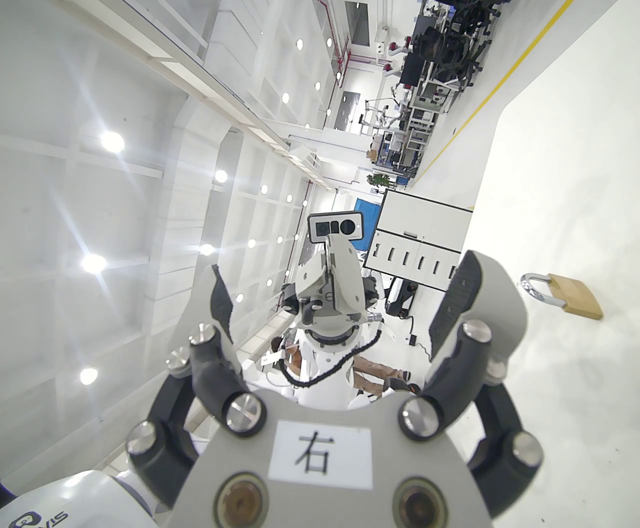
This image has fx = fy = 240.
Input: How far off is the lock at (575, 297) from whoever took this picture?
(a) 0.20 metres
(b) 0.38 metres
Output: a
Input: Find the depth of the spot at (110, 357).
(a) 3.00 metres
(b) 5.19 metres
Output: a
Input: Seen from the camera, which is farther off, the spot at (111, 318) or the spot at (470, 94)?
(a) the spot at (111, 318)
(b) the spot at (470, 94)
Output: b
Input: Say how far the spot at (165, 92) is from the lock at (575, 297).
(a) 3.92 metres
(b) 5.91 metres
Output: a
Input: Guess how far the spot at (433, 123) is from the lens.
(a) 5.50 metres
(b) 14.89 metres
(c) 24.51 metres
(d) 9.05 metres
Output: a
Input: I need to know which is nearer the camera, the spot at (574, 325) or the spot at (417, 173).
(a) the spot at (574, 325)
(b) the spot at (417, 173)
Output: a
